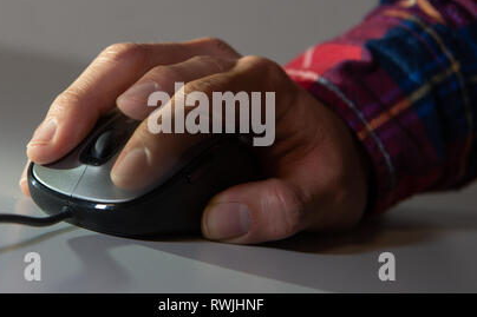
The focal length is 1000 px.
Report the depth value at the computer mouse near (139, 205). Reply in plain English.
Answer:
38.2 cm or so.
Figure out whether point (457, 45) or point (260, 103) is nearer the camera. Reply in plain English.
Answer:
Point (260, 103) is the nearer one.
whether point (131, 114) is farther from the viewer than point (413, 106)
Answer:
No.
